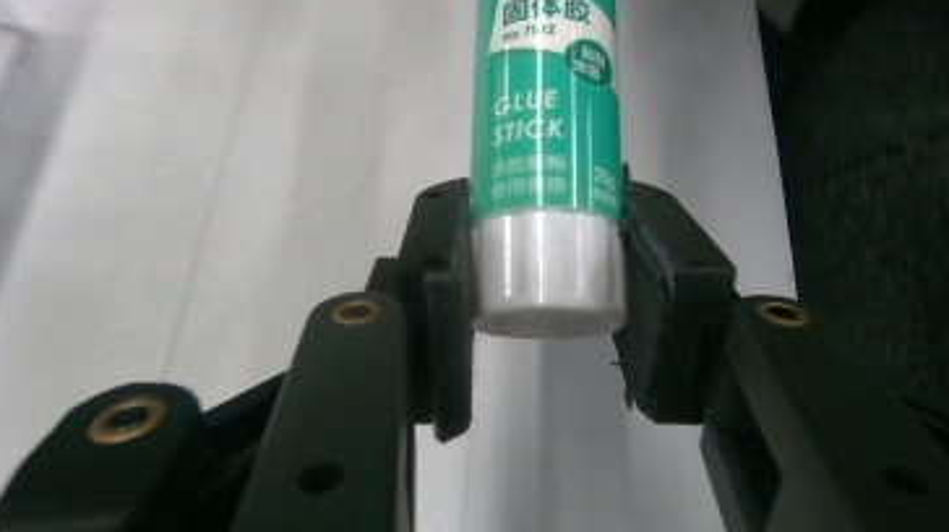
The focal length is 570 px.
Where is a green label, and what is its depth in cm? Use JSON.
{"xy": [548, 168], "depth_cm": 10.1}
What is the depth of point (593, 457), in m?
0.167
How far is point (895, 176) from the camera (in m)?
0.193
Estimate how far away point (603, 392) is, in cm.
17.4
